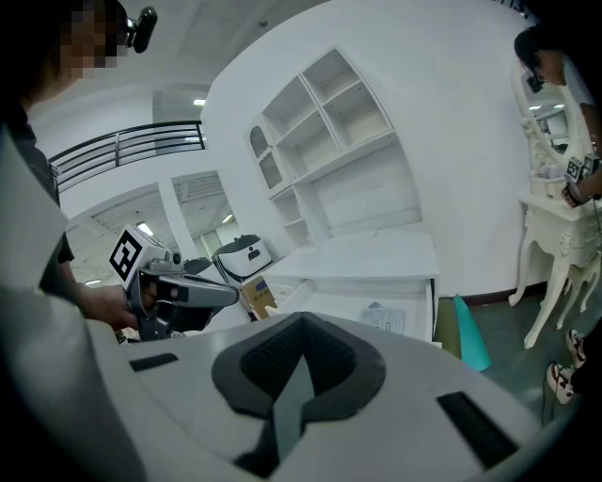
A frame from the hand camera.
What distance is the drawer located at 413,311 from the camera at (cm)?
38.1 cm.

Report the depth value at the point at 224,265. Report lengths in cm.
148.4 cm.

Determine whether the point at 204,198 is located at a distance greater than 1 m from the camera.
Yes.

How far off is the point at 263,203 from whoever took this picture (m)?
1.614 m.

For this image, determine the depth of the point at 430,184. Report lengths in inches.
20.7 in.

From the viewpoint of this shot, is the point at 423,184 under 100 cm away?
Yes.

